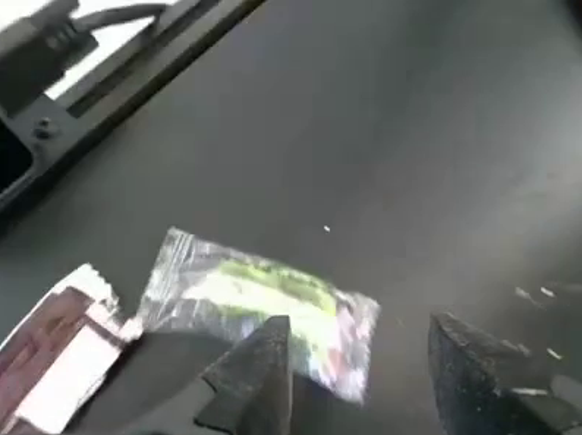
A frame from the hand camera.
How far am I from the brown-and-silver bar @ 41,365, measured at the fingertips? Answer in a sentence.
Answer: The brown-and-silver bar @ 41,365 is located 9.7 centimetres from the end effector's fingertips.
